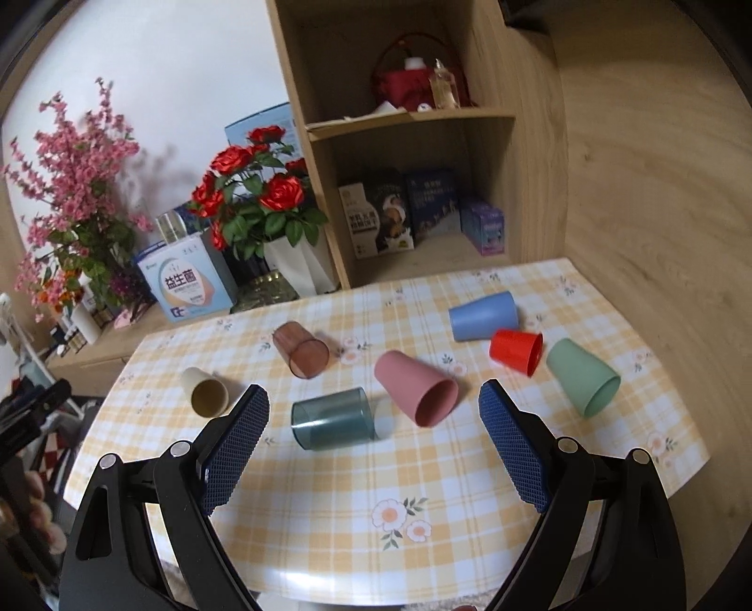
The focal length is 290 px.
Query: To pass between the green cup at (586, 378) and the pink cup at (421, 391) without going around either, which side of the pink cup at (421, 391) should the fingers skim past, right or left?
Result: right
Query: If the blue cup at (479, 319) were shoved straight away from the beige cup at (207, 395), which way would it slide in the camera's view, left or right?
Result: right
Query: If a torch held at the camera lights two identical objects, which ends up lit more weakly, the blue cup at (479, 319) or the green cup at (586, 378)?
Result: the blue cup
